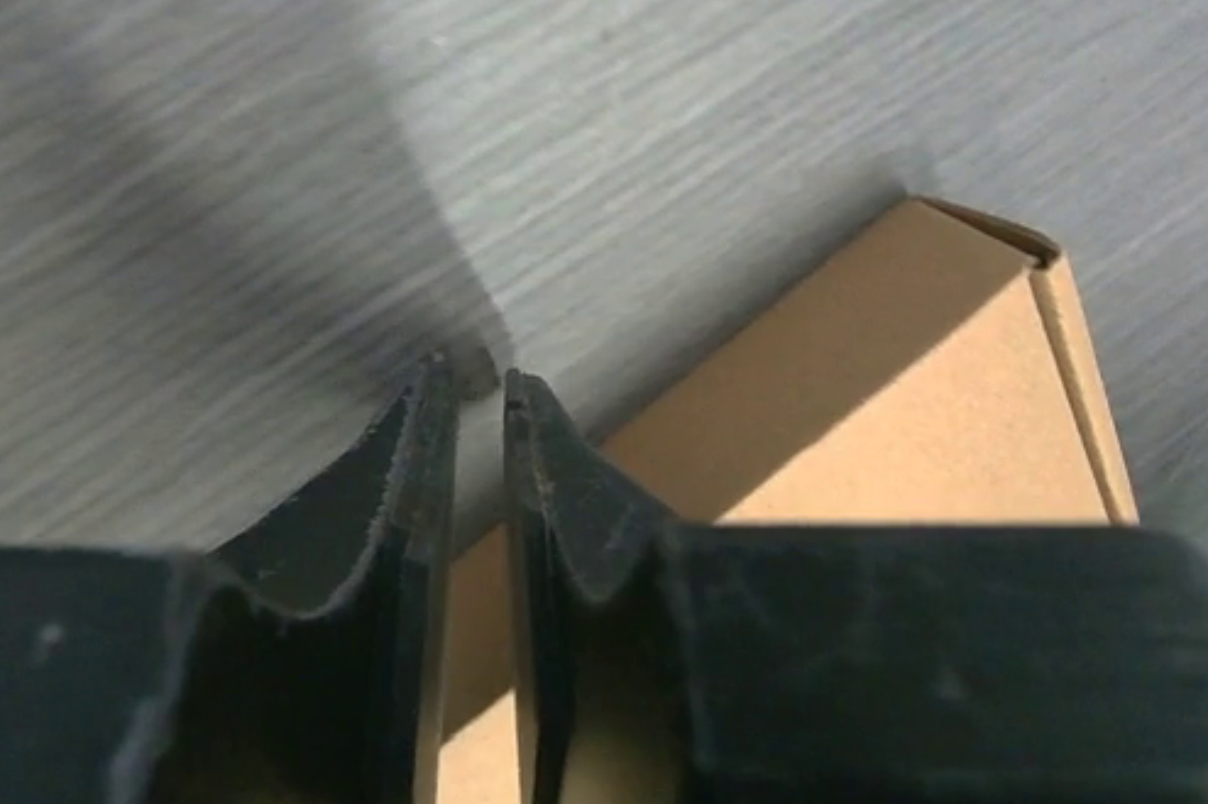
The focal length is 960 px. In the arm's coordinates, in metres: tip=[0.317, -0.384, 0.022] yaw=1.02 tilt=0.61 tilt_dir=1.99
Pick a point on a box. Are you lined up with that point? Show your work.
Box: at (920, 384)
Spot straight below the gripper: (462, 370)
Offset right in the picture ≈ 0.065 m
Offset up in the picture ≈ 0.000 m
Picture right, in the arm's axes = (cos(yaw), sin(yaw)) = (cos(1.02), sin(1.02)) = (0.523, 0.852)
Picture up, in the arm's axes = (-sin(yaw), cos(yaw)) = (-0.852, 0.523)
Move = offset right × picture right + offset up × picture up = 0.065 × (0.523, 0.852) + 0.000 × (-0.852, 0.523) = (0.034, 0.055) m
Target = tip + move = (0.317, -0.384) + (0.034, 0.055) = (0.351, -0.329) m
Distance to move = √(0.034² + 0.055²) = 0.065 m
Lined up (within 0.02 m)? 0.065 ≥ 0.02, so no
